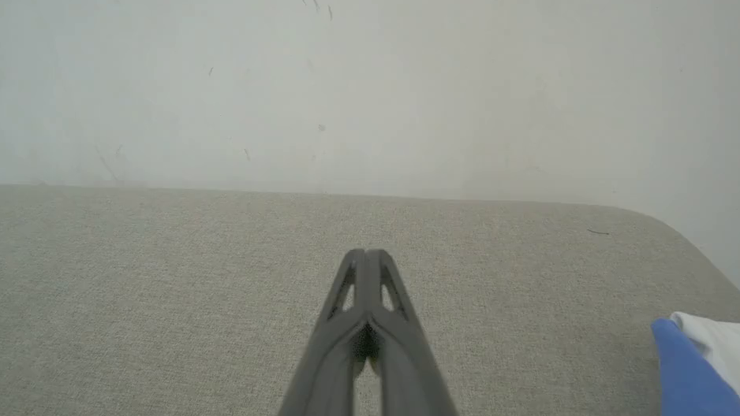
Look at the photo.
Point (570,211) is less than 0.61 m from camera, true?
Yes
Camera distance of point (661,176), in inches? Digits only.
21.7
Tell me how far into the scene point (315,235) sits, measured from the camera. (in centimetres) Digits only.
37.1
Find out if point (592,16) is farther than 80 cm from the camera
No
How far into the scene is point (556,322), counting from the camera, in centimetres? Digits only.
28.3
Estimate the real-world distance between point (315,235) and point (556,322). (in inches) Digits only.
8.5
